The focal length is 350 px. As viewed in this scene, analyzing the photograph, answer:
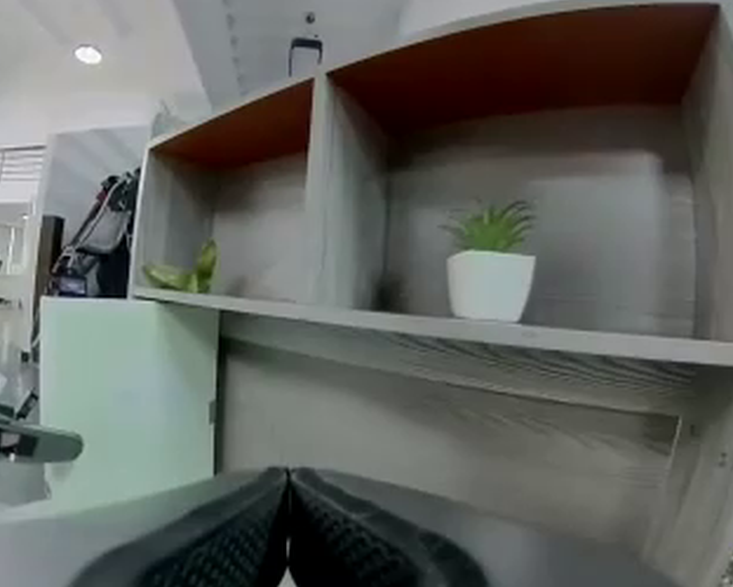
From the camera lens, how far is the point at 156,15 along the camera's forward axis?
2.937 m

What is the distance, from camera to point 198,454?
457 millimetres

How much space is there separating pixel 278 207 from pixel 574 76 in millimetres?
373

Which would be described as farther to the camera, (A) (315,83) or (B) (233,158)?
(B) (233,158)

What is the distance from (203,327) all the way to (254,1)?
2317 mm

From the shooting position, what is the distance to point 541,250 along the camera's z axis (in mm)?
323

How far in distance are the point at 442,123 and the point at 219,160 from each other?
32.3cm

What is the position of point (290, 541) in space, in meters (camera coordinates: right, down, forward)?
(-0.021, 0.079, 0.097)

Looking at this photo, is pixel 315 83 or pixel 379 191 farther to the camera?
pixel 379 191

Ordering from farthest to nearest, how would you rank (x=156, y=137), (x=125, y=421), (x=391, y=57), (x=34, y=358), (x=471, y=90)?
(x=34, y=358) → (x=156, y=137) → (x=125, y=421) → (x=471, y=90) → (x=391, y=57)

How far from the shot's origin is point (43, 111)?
4.001 meters

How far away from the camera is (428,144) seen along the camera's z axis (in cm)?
37.8

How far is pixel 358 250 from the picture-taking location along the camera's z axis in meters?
0.341

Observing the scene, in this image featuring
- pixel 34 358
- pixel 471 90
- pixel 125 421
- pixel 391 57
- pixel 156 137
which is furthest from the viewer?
pixel 34 358

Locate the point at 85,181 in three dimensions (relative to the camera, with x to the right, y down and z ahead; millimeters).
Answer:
(-2664, -1120, 2672)

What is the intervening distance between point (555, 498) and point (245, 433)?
1.316ft

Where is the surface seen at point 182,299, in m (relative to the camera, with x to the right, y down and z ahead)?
(-0.204, 0.006, 0.358)

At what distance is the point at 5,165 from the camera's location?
13.177ft

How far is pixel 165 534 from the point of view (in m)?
0.058

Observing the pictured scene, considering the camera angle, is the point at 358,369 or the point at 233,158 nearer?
the point at 358,369

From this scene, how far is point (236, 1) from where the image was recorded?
173.7 cm

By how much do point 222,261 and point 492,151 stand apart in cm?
40.8

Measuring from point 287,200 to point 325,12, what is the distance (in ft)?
7.288
